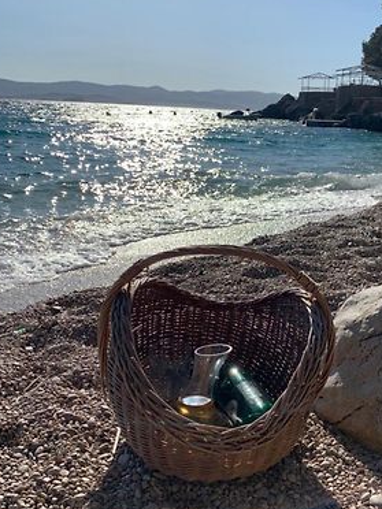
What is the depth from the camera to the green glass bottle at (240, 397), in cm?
241.0
